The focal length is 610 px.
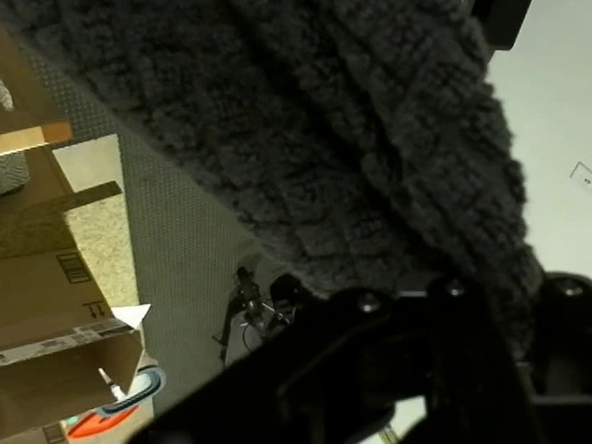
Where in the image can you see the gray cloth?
[297, 102]

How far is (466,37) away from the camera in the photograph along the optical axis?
5.26 inches

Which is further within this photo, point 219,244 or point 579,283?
point 219,244

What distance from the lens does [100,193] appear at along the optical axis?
1203mm

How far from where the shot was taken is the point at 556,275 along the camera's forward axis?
13.1cm

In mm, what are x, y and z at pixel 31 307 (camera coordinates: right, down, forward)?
(-440, 142, 1091)

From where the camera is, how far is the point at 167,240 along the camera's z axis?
2.988 m

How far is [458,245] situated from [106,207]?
1.148 metres

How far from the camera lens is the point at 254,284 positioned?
3.614m

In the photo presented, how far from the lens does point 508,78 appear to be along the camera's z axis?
2.054 m

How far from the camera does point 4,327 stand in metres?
1.038

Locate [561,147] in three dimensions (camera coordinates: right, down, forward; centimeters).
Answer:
(88.2, -24.7, 193.6)

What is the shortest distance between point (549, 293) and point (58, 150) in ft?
7.146

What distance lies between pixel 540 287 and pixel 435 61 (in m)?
0.056

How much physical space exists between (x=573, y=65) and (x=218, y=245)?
1.983 metres

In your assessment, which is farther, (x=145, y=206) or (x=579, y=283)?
(x=145, y=206)

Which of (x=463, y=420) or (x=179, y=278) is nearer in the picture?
(x=463, y=420)

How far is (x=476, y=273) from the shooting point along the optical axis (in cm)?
13.6
